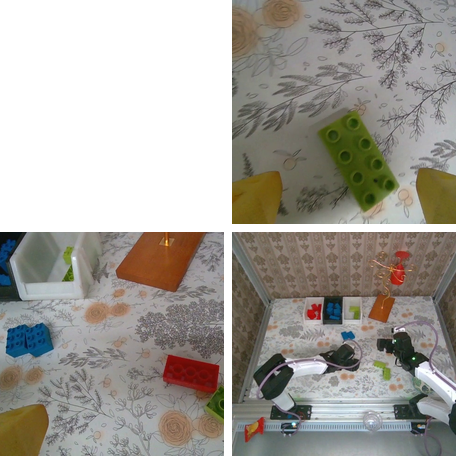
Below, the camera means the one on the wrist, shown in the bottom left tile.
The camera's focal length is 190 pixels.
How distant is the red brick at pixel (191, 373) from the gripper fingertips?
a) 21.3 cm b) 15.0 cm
b
